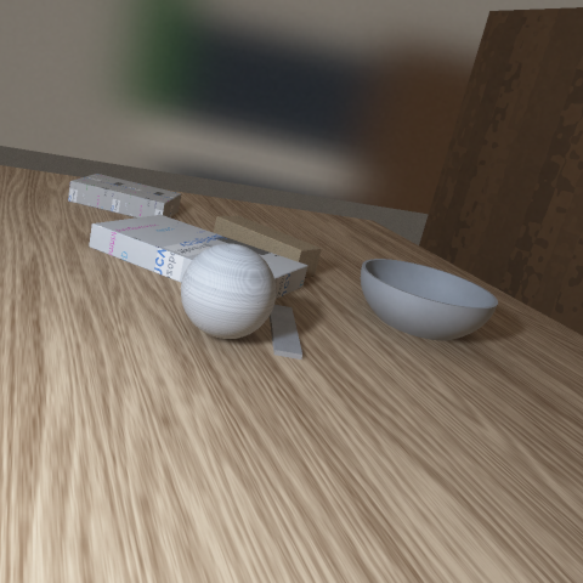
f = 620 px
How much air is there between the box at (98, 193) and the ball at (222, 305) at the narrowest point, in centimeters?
28.5

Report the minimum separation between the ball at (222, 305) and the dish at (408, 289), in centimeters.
12.4

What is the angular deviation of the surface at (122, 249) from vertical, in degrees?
0

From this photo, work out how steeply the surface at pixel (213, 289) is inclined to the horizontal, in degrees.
74

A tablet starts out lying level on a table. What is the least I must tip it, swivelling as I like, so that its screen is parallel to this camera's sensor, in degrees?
73

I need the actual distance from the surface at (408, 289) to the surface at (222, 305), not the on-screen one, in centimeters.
28.7

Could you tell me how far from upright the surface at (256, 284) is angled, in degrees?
29

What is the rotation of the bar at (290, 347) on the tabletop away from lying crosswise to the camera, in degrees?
85

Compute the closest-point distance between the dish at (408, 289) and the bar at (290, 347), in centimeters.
7.5

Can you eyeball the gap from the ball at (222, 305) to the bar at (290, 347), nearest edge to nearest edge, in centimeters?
1.7

